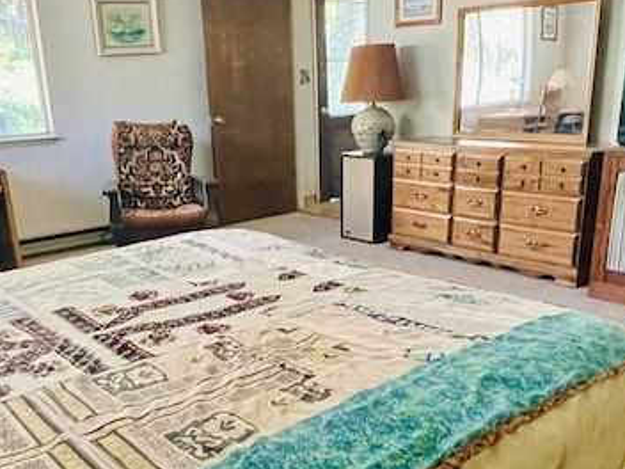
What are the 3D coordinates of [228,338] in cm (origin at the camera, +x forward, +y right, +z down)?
(157, -20, 25)

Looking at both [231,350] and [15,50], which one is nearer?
[231,350]

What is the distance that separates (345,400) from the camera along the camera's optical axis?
1.25 meters

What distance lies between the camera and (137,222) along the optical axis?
4.31 m

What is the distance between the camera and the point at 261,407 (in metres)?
1.24

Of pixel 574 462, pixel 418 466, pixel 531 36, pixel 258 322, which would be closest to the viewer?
pixel 418 466

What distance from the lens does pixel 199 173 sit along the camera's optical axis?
18.8 feet

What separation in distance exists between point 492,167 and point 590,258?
79 cm

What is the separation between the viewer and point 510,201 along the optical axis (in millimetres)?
4146

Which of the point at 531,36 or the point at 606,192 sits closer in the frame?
the point at 606,192

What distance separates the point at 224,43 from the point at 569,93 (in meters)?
2.77

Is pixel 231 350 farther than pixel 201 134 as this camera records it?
No

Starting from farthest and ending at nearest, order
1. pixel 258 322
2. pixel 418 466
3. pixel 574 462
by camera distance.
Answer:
pixel 258 322 > pixel 574 462 > pixel 418 466

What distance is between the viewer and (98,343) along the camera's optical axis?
1.57m

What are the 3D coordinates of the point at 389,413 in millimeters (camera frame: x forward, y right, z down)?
(1177, 139, 323)

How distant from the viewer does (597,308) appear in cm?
358

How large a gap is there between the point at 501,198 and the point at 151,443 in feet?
11.3

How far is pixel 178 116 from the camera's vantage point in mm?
5564

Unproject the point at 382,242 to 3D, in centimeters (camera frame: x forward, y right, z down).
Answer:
(501, 52, 7)

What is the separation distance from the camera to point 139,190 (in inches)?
186

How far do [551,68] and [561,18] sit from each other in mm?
284

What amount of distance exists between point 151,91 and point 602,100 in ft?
10.8

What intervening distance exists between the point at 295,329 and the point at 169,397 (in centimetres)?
42
